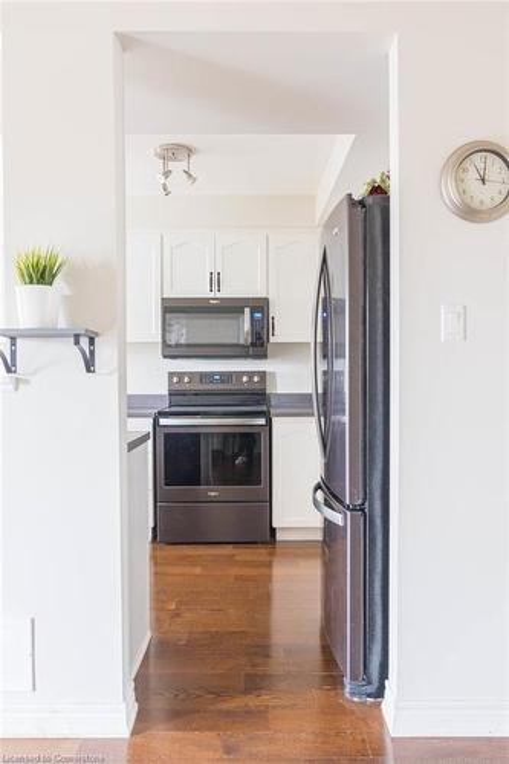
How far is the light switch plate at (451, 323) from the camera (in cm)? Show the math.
Edges: (453, 305), (453, 341)
Physical size ≈ 12.0 cm
Apparent size = 341 - 305 = 36 px
Focal length ≈ 510 px
Depth = focal length · physical size / apparent size = 510 · 12.0 / 36 = 170.0 cm
